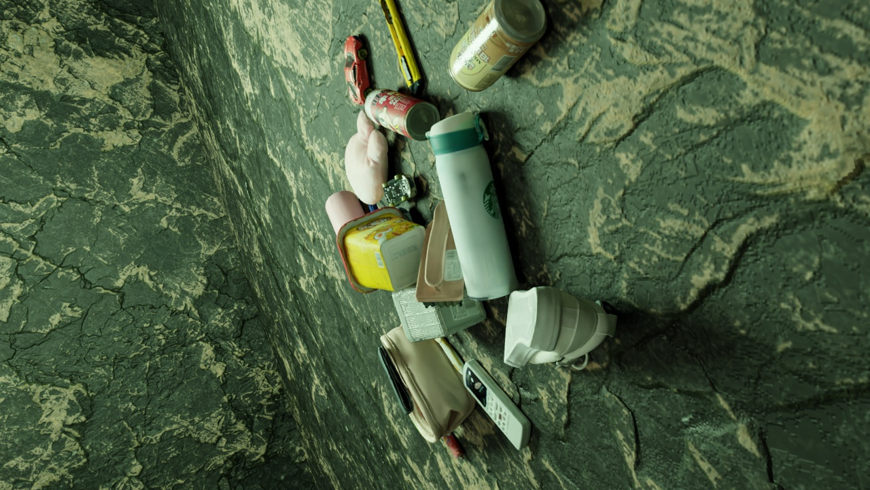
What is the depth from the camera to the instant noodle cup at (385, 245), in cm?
91.7
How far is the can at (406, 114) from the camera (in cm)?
87.7
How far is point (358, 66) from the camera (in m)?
0.981
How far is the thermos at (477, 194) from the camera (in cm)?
76.6
